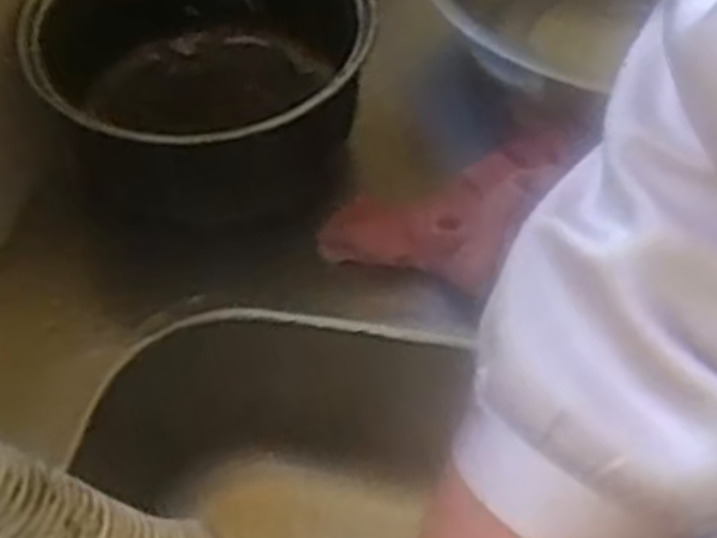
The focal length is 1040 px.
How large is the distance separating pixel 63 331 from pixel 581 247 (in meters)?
0.37

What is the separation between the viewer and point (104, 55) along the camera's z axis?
2.296 ft

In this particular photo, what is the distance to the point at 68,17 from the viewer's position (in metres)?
0.67

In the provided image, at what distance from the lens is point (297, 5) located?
729mm

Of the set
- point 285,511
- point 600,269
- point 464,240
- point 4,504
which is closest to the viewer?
point 4,504

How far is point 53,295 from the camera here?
2.002 ft

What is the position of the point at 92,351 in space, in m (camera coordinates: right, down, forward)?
(-0.152, 0.047, 0.590)

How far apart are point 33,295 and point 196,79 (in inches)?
8.40

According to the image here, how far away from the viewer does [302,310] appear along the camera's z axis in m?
0.60

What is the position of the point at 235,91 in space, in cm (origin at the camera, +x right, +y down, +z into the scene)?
(-8.9, -13.0, 74.7)

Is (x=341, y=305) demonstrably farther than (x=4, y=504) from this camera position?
Yes

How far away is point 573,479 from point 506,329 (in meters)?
0.05

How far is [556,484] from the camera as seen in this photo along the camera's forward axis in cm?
30.3

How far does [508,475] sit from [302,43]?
1.619ft

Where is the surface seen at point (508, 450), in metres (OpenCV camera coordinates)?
(0.043, 0.052, 0.312)

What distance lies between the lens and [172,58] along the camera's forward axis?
0.72m

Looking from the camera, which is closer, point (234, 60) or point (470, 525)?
point (470, 525)

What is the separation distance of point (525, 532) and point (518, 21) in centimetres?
52.4

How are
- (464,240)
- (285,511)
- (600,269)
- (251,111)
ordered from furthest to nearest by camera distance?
(251,111), (285,511), (464,240), (600,269)

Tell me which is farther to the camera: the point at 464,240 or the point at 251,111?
the point at 251,111

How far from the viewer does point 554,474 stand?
0.996 feet

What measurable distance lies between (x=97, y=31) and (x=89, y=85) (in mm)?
44

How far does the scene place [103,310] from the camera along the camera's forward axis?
61.2cm
